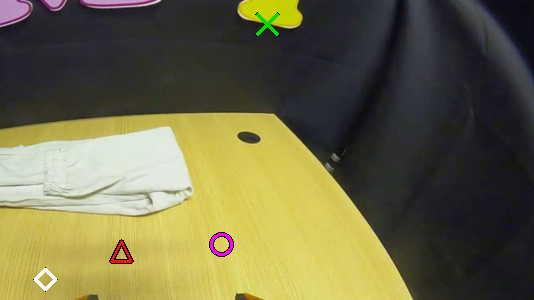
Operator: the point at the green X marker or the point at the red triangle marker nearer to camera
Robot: the point at the red triangle marker
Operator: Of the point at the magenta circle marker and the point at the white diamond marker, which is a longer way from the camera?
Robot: the point at the magenta circle marker
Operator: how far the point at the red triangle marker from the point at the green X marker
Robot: 22.5 inches
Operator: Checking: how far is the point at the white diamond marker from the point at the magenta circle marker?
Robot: 10.1 inches
